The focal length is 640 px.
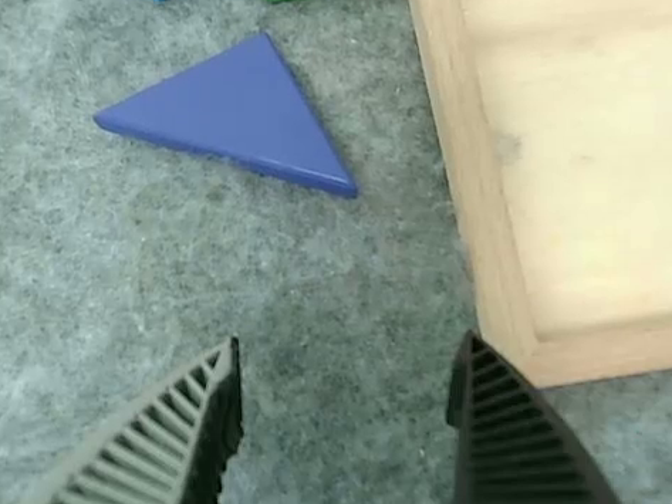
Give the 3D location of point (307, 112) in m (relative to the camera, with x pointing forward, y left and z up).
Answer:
(0.128, 0.006, 0.028)

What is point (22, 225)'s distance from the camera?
12.3cm

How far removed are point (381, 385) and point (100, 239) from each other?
6.1 cm

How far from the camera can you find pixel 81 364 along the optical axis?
0.12 meters

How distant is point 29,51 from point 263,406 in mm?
88

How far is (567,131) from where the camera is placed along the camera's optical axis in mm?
135

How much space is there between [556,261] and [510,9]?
0.06 m

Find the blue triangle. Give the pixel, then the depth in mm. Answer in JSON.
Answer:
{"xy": [230, 117], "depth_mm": 127}

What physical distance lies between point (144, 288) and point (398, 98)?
0.06 meters

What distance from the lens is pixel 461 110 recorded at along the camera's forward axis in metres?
0.13

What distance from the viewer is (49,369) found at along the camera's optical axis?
4.57 inches

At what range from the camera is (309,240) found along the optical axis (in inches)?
4.94

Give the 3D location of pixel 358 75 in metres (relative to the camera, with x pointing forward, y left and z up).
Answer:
(0.137, -0.005, 0.037)

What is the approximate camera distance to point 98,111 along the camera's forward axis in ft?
0.43

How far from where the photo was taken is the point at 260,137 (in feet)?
0.41
